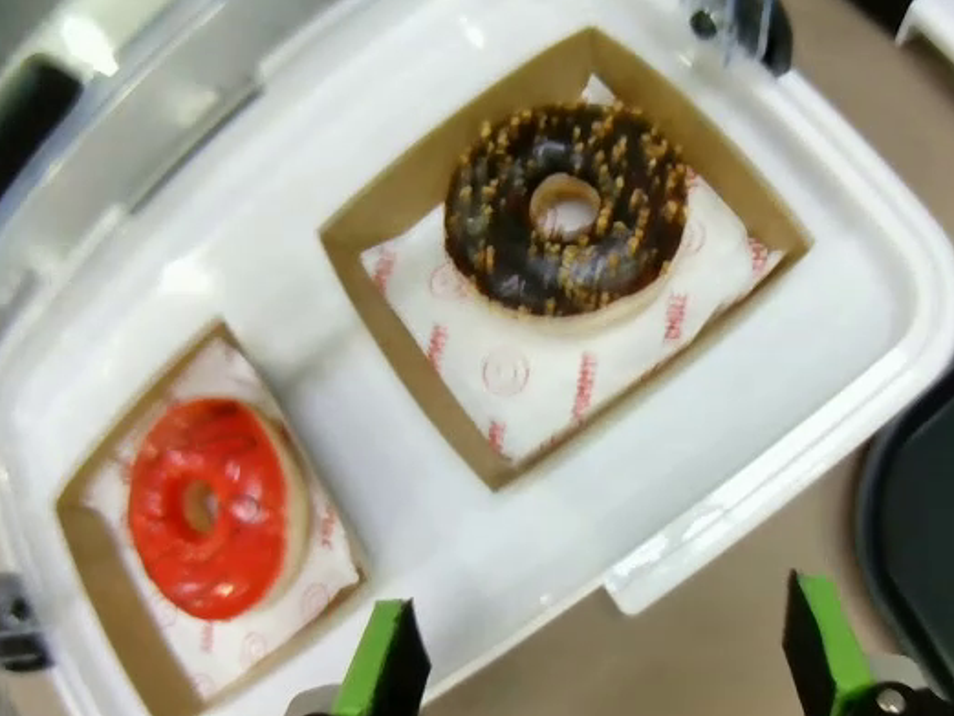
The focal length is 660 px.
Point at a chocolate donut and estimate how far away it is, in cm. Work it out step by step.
Position in the image: (603, 154)
Edge pixels: (445, 209), (685, 209)
Span in the image = 685 - 445 = 240 px
Real span ≈ 8.8 cm
Depth = focal length · real span / span in the image = 660 · 8.8 / 240 = 24.2 cm
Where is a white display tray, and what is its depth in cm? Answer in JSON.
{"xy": [850, 336], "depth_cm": 23.9}
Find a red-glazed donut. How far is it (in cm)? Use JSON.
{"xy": [215, 493], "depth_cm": 24.0}
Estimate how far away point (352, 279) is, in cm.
25.1
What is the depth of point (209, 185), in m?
0.30
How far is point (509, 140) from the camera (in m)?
0.23
